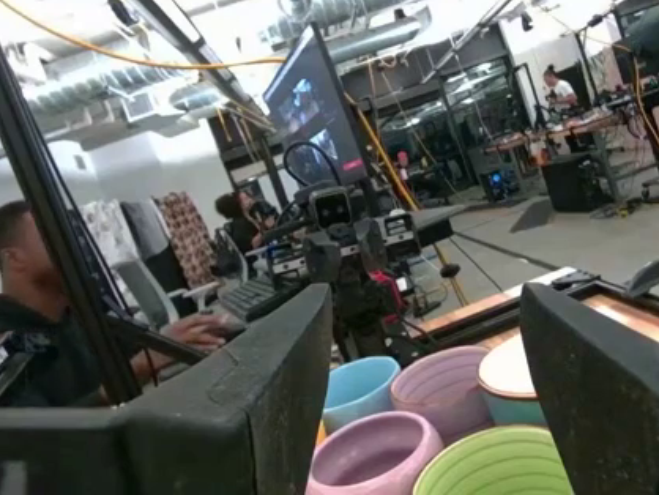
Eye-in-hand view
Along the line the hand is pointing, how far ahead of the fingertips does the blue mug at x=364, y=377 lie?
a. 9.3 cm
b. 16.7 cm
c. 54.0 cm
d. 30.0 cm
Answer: d
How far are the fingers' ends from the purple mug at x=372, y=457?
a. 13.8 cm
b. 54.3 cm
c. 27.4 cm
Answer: c
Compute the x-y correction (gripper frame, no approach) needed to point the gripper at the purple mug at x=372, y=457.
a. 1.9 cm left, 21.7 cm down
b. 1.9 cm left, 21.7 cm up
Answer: a
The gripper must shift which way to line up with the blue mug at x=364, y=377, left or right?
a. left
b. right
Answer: a
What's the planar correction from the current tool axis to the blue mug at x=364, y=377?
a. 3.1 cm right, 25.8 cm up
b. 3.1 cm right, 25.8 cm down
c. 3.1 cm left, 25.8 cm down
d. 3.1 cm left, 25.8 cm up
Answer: c
